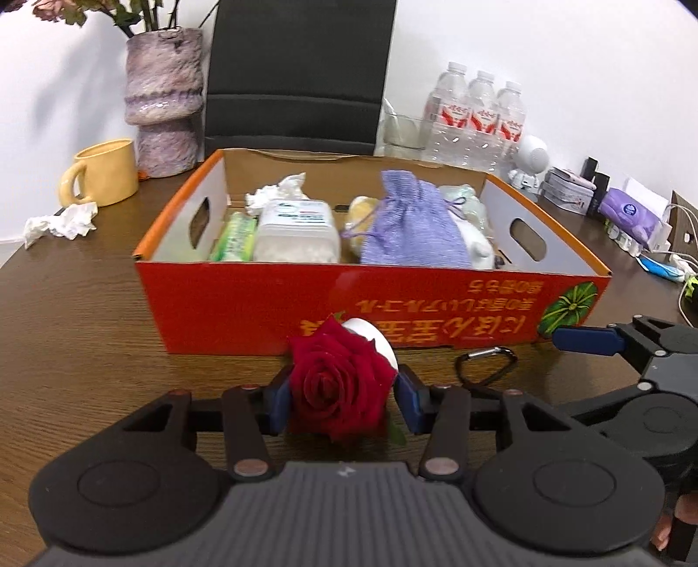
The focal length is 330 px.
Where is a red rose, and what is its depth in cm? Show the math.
Position in the image: (340, 386)
Endpoints: (289, 377), (394, 381)
Apparent size = √((394 - 289)² + (381 - 377)²) = 105 px
Real size ≈ 4.3 cm
Depth = focal length · real size / apparent size = 330 · 4.3 / 105 = 13.5 cm
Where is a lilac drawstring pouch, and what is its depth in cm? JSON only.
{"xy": [410, 236], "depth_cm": 23.7}
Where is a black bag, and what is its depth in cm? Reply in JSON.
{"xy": [297, 74], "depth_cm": 37.4}
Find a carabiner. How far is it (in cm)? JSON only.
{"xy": [487, 364], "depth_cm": 21.0}
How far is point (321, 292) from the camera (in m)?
0.163
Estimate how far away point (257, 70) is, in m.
0.362
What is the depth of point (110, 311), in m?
0.202
